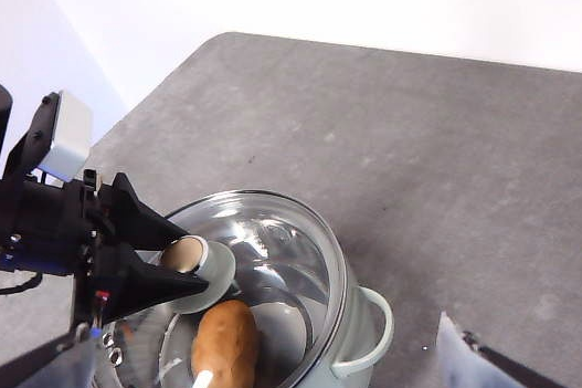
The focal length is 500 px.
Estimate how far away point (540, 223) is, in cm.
52.0
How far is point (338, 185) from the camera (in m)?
0.649
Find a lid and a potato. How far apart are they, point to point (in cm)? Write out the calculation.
Lid: at (289, 265), depth ≈ 50.6 cm
Potato: at (225, 344), depth ≈ 43.5 cm
Difference in the image plane ≈ 8.8 cm
Depth difference = 50.6 − 43.5 = 7.1 cm
Distance = √(difference in the image plane² + depth difference²) = √(8.8² + 7.1²) = 11.3 cm
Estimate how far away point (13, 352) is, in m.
0.656
